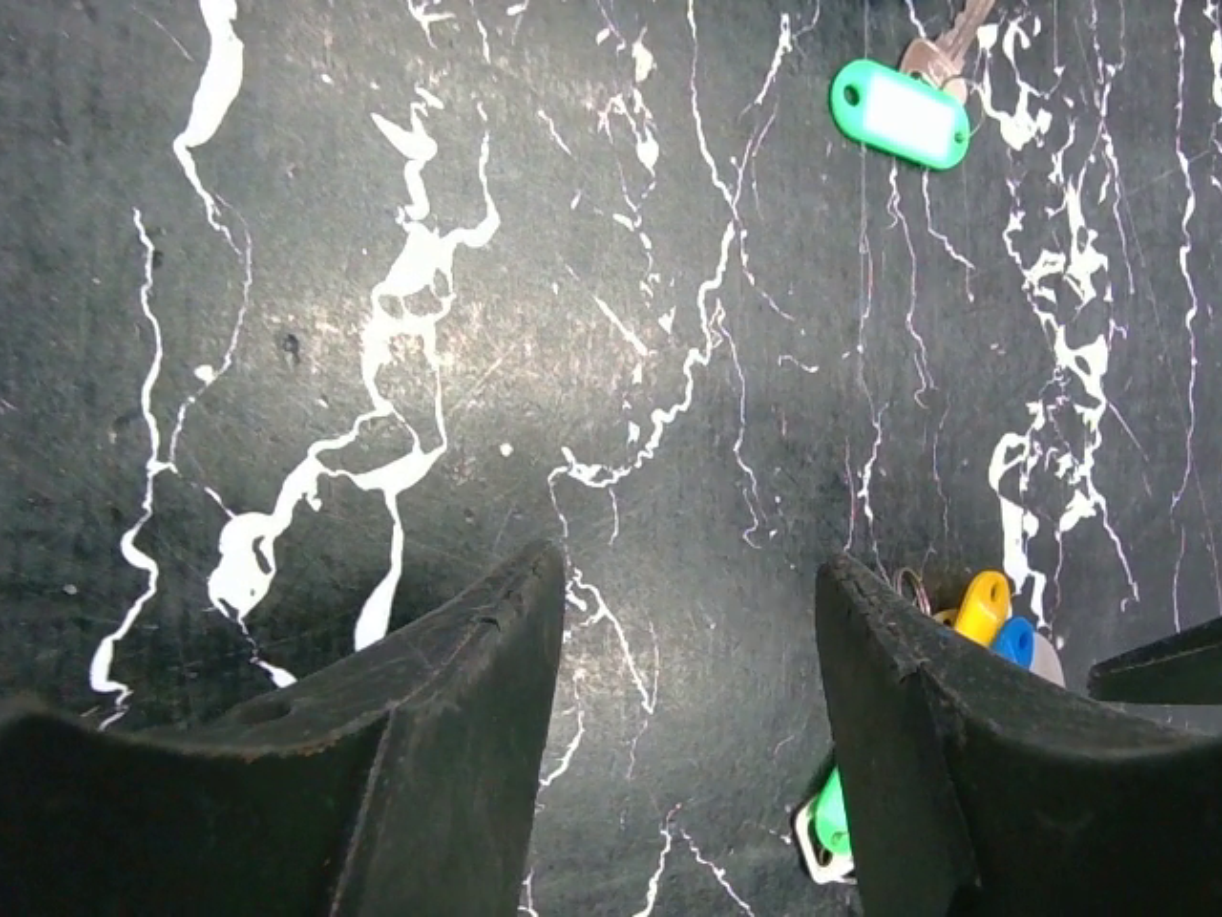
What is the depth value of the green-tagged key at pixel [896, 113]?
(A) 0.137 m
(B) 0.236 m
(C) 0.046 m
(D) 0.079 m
(B)
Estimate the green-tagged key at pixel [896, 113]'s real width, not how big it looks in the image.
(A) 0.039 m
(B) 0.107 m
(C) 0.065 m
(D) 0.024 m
(D)
